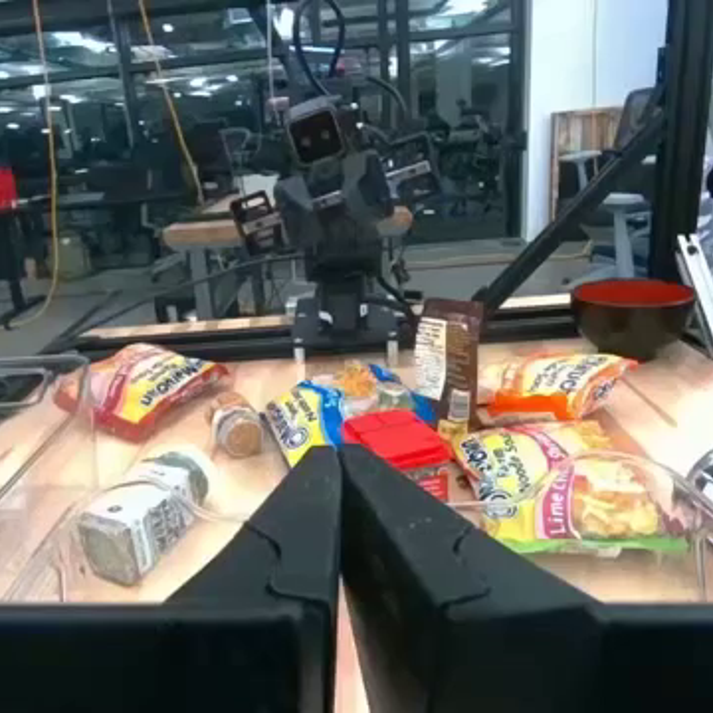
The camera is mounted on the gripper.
Measured left/right from the fingertips, the red flip lid at (389, 432) sits 0.053 m right.
With respect to the gripper tips, the lateral displacement of the brown taco seasoning packet at (446, 347) is 0.123 m right.
Seen from the camera, the brown taco seasoning packet at (446, 347) lies at a depth of 0.536 m.
Along the tool axis, the red flip lid at (389, 432) sits beyond the tool tip by 0.261 m.
